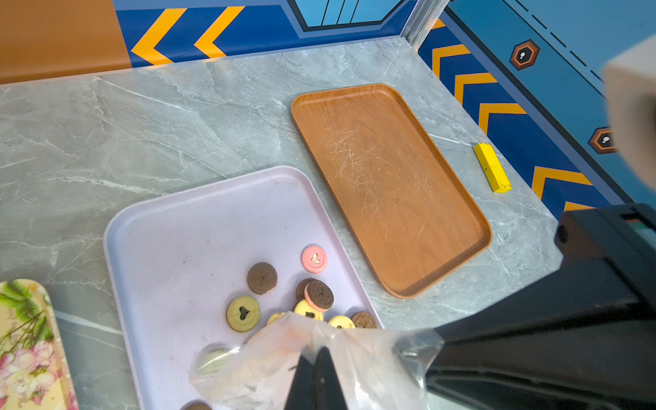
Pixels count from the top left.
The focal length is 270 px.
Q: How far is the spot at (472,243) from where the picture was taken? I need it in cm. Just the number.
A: 40.2
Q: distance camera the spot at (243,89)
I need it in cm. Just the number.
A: 39.1
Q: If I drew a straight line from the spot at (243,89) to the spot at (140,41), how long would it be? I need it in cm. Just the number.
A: 13.9
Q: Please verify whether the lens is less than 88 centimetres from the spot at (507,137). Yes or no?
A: Yes
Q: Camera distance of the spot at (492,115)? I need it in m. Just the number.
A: 0.591
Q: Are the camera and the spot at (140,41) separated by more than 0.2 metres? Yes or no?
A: Yes
